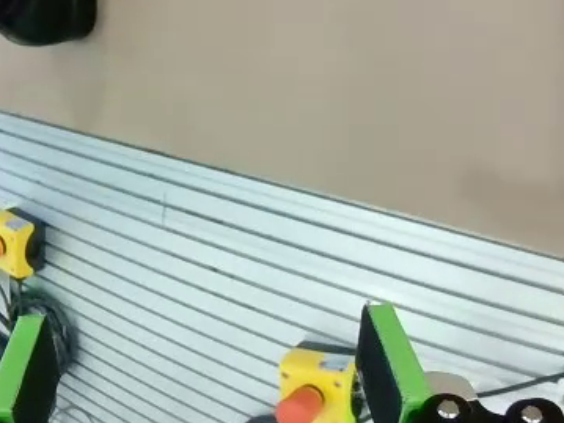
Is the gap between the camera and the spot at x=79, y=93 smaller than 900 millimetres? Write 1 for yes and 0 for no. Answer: 1
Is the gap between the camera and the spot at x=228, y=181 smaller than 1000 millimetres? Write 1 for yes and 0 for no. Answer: 1
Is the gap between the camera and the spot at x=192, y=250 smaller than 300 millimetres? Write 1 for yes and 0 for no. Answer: 0
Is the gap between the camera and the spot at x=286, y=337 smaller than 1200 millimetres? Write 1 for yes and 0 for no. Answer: 1
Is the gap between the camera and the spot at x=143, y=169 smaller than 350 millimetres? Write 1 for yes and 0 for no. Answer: 0
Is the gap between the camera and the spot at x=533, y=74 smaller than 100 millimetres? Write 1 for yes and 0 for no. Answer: 0
